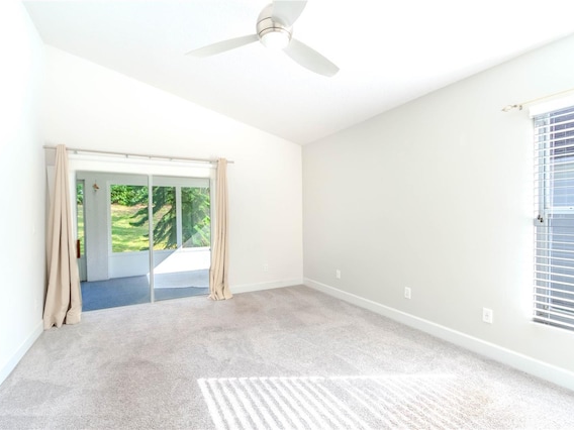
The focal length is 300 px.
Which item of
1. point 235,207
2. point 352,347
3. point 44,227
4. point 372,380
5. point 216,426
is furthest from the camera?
point 235,207

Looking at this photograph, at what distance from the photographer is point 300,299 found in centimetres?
446

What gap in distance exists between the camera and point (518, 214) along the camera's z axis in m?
2.38

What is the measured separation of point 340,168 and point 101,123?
131 inches

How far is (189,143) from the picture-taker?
4.51 metres

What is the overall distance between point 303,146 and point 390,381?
3967 millimetres

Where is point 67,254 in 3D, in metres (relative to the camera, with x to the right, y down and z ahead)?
(-2.63, 0.48, 3.60)

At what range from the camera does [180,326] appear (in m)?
3.45

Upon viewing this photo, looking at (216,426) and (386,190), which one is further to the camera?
(386,190)

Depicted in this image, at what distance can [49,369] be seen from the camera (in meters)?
2.50

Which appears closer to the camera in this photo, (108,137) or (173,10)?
(173,10)

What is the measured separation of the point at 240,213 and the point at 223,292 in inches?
49.5

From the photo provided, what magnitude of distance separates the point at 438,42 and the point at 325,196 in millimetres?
2739

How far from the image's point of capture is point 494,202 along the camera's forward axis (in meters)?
2.54

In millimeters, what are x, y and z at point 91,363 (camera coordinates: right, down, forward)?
(-1686, 1287, 2597)

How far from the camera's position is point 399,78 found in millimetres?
2856

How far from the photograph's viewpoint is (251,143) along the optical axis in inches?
194

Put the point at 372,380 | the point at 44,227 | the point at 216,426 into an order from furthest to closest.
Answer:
1. the point at 44,227
2. the point at 372,380
3. the point at 216,426

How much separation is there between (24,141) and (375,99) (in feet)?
11.9

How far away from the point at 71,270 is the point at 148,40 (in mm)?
2803

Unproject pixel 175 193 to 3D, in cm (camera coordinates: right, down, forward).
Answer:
(-168, -33, 450)

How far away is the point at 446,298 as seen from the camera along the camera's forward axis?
2960 mm
